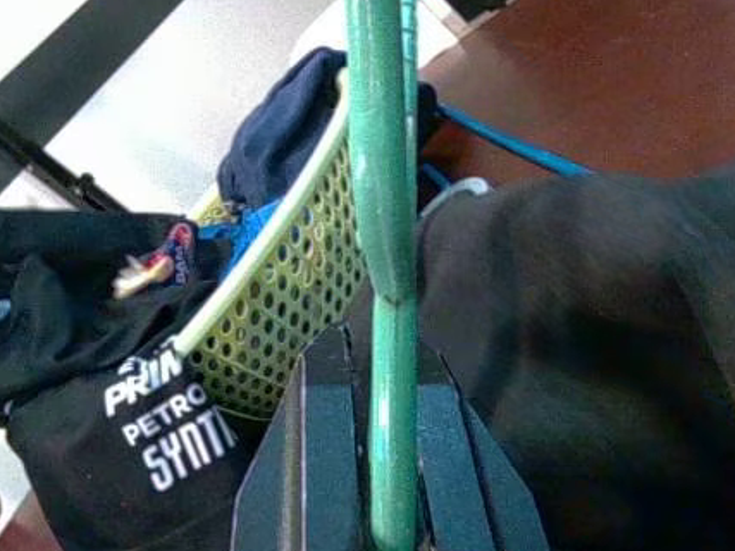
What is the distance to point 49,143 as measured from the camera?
0.904m

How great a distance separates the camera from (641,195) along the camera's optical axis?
121mm

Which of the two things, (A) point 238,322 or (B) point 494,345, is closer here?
(B) point 494,345

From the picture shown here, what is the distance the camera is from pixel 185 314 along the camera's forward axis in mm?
309

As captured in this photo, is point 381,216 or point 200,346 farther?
point 200,346

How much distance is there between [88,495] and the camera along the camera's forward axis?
10.81 inches

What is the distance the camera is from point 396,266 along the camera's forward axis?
72 mm

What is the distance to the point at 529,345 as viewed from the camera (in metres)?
0.140

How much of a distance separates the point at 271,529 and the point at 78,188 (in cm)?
94.7

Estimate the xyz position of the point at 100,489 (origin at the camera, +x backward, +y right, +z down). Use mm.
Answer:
(-271, -105, 84)

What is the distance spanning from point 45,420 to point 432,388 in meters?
0.251

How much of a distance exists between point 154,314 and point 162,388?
58 millimetres

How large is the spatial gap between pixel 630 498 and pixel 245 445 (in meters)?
0.176

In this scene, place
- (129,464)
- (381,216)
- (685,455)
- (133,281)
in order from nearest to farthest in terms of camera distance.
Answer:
(381,216) < (685,455) < (129,464) < (133,281)

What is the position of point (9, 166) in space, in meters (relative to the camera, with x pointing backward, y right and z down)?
(-0.900, -0.480, -0.147)

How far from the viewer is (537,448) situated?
136mm

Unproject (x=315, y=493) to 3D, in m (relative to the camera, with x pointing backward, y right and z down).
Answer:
(-0.073, -0.005, 0.022)

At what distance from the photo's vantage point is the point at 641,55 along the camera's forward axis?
0.320m

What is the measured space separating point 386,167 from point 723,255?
6.4 centimetres

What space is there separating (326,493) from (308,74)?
0.291 m

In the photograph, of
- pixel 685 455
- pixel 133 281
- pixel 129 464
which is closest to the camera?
pixel 685 455

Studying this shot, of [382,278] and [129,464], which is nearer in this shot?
[382,278]

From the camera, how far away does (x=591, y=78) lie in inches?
13.40
